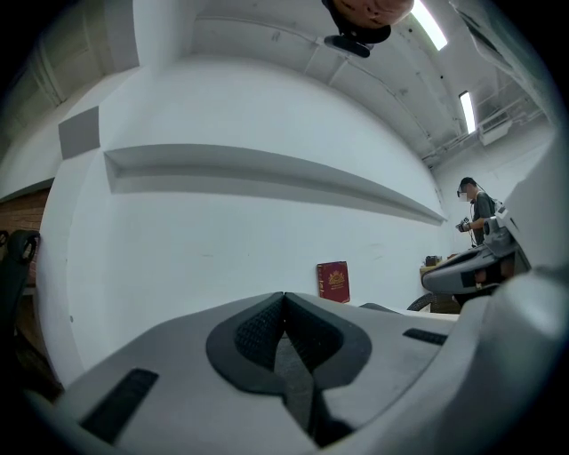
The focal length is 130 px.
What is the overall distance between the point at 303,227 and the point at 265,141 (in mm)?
476

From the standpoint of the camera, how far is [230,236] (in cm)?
57.6

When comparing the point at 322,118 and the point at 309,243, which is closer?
the point at 309,243

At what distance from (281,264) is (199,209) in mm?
460

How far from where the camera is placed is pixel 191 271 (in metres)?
0.48

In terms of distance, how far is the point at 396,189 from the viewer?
991 mm

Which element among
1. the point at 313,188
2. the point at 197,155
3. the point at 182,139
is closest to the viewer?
the point at 182,139

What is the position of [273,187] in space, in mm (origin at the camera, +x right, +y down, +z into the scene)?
(-60, -223, 715)

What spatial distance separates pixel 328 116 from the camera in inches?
34.82

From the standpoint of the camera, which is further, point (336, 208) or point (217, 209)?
point (336, 208)

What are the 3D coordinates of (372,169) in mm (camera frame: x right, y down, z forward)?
(682, -456, 890)

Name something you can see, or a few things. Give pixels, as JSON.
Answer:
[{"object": "bag", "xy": [378, 308]}]

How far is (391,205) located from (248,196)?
1395 mm

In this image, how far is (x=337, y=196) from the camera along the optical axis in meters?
0.88

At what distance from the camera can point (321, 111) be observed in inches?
34.38

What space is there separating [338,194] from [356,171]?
0.20m

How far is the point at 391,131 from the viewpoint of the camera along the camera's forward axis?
66.99 inches

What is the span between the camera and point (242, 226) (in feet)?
1.99
